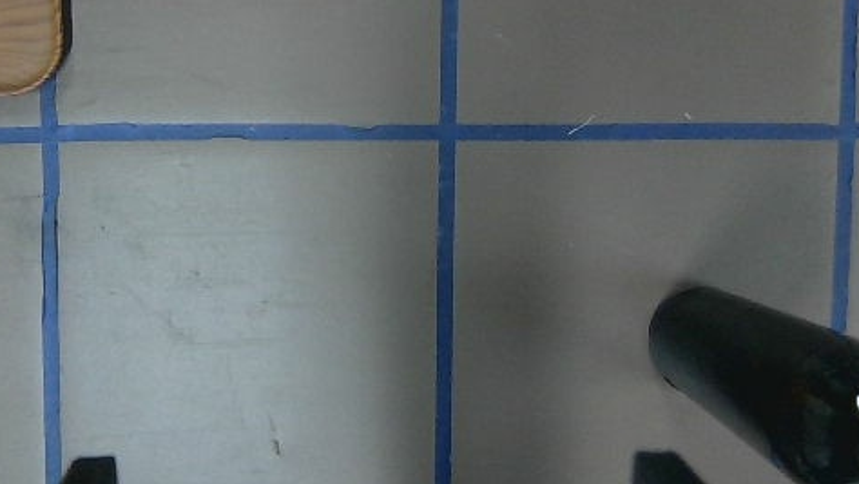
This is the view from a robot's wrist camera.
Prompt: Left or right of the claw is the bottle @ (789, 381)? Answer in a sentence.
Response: In the photo, the bottle @ (789, 381) is found to the right of the gripper.

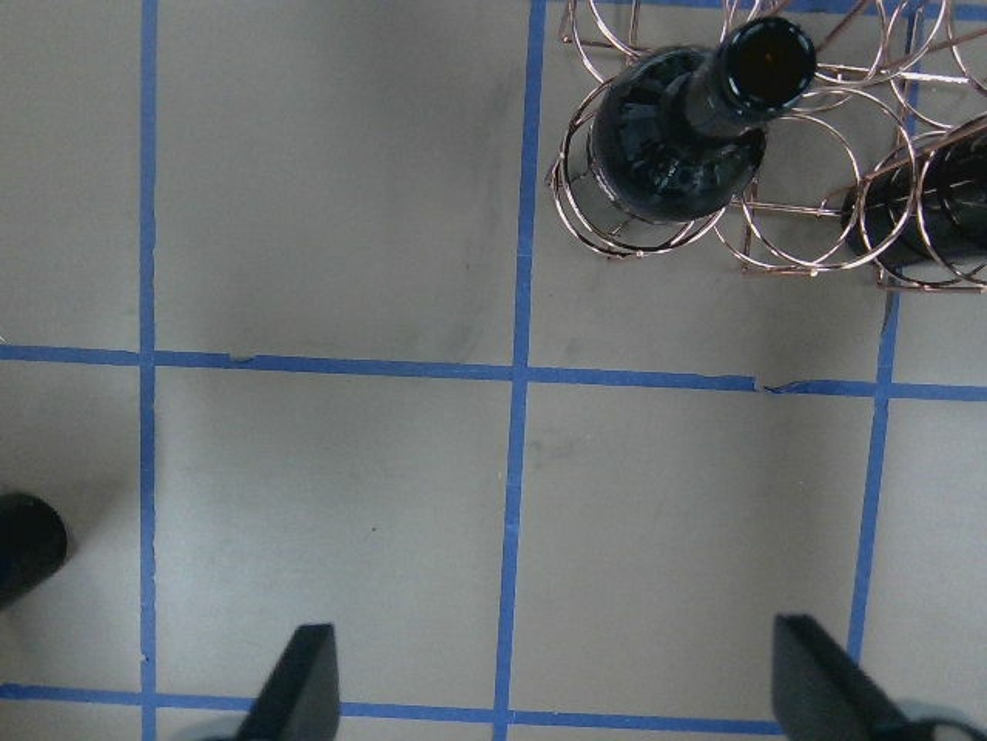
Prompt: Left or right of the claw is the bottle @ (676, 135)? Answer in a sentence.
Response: In the photo, the bottle @ (676, 135) is found to the right of the gripper.

